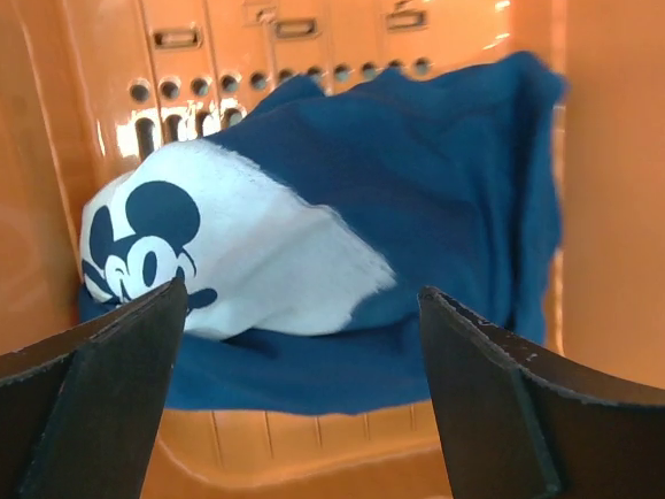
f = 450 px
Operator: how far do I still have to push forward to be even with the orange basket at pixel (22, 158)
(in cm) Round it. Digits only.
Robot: 7
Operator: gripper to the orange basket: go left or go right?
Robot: left
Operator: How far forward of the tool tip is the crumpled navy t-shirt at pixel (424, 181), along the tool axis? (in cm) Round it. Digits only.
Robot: 8
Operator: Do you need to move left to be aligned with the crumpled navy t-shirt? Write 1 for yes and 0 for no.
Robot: 0
